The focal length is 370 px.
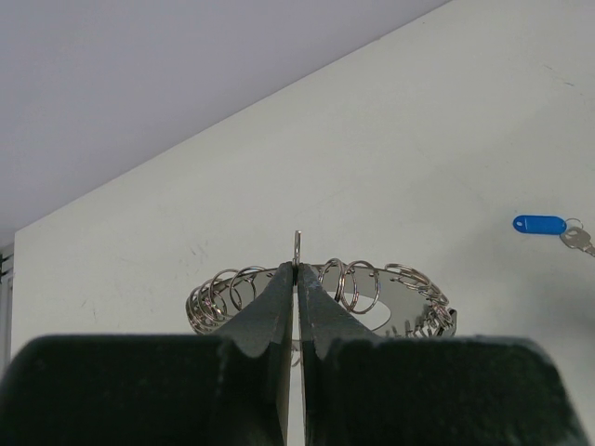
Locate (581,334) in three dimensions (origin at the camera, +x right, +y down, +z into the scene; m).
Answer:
(0.250, 0.093, 0.319)

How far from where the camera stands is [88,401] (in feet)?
0.098

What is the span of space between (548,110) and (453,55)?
0.582ft

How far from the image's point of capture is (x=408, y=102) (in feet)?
1.755

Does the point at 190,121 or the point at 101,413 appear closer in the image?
the point at 101,413

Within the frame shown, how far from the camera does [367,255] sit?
0.412m

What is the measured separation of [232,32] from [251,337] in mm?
561

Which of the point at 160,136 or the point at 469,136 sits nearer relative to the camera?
the point at 469,136

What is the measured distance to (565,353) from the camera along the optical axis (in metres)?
0.314

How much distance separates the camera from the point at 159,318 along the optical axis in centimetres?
43.5

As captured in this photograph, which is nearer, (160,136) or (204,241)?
(204,241)

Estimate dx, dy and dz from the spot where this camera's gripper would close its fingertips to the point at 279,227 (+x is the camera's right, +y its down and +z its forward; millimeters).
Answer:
(-24, -19, 315)

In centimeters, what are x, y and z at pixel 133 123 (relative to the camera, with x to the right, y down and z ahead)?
(-25.7, -16.4, 56.1)

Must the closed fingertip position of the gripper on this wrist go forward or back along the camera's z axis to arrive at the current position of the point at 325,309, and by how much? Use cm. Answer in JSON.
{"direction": "back", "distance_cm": 5.5}

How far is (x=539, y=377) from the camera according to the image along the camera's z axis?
31 mm

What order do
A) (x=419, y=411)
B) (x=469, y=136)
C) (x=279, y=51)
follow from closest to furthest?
1. (x=419, y=411)
2. (x=469, y=136)
3. (x=279, y=51)

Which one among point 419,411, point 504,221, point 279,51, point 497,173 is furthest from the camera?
point 279,51

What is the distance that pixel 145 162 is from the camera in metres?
0.606

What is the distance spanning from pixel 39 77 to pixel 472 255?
22.48 inches

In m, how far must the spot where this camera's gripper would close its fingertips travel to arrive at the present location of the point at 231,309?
0.040

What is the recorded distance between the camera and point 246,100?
621mm

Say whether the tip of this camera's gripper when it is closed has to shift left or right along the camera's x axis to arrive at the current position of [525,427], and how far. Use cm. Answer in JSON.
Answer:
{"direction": "right", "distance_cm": 1.9}

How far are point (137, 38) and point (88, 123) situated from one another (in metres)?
0.144

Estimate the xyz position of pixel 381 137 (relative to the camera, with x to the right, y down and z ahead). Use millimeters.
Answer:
(115, -127, 509)

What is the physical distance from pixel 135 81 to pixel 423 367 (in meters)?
0.592

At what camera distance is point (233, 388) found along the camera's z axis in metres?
0.038

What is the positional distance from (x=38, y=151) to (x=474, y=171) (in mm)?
603
